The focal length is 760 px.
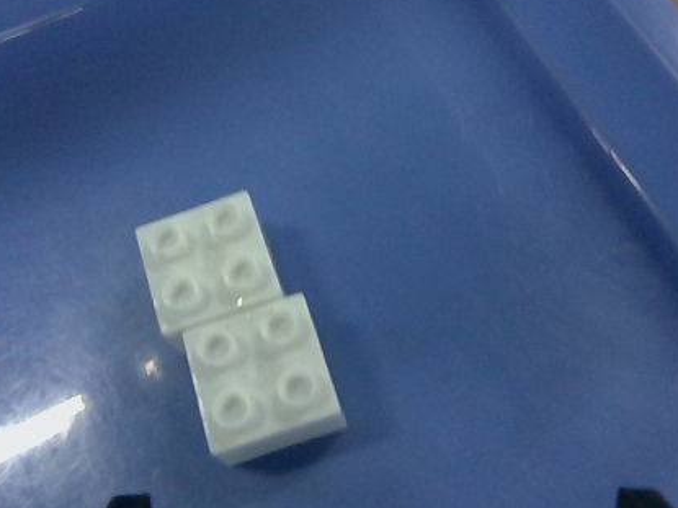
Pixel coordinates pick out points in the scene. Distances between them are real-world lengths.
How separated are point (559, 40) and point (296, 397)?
0.439 feet

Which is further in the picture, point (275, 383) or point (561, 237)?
point (561, 237)

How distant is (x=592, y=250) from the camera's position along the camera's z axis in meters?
0.210

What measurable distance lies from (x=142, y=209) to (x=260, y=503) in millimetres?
93

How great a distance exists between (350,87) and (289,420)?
0.110 meters

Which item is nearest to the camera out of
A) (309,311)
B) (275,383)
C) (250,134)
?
(275,383)

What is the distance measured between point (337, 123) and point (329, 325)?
0.065 m

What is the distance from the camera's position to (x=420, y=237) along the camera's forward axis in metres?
0.216

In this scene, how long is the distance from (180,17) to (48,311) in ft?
0.358

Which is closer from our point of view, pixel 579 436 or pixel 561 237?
pixel 579 436

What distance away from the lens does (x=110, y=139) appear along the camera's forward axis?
239 millimetres

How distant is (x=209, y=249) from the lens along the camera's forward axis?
0.653ft

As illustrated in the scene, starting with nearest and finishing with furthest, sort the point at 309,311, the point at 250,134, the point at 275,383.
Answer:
the point at 275,383, the point at 309,311, the point at 250,134

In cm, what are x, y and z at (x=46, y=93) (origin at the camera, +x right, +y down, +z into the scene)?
(-9.7, -5.3, 24.8)

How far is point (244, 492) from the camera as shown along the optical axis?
19.3cm

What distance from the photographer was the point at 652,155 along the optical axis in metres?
0.209

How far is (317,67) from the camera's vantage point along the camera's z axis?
243mm

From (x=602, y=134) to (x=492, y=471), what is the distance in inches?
4.02

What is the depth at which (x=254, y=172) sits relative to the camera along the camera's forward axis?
0.230m

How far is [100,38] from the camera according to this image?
256 millimetres

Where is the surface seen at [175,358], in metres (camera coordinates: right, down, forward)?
(-0.045, 0.029, 0.209)

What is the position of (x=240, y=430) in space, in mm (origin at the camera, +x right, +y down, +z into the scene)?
(-23, 41, 179)

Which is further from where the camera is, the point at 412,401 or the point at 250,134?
the point at 250,134
